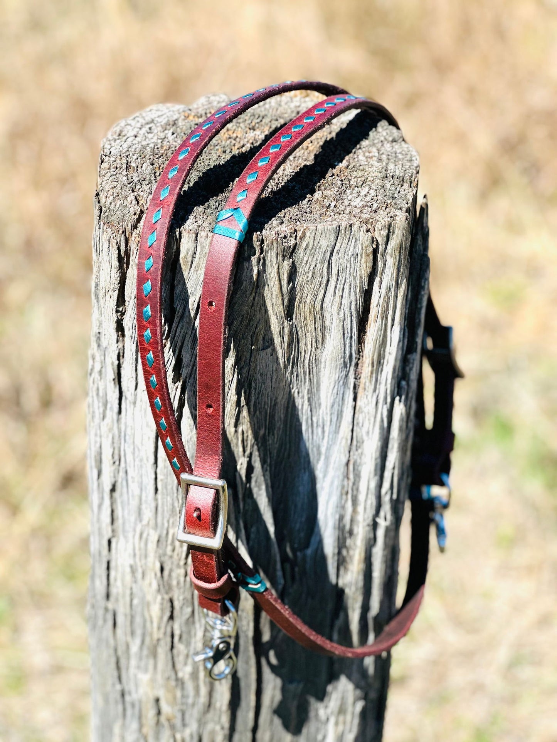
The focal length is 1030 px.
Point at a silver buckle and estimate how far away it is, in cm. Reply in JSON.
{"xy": [221, 512], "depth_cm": 54.7}
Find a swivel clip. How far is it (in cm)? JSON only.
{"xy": [220, 644], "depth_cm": 61.7}
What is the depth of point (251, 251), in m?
0.546
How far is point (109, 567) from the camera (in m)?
0.685
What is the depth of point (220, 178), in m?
0.596
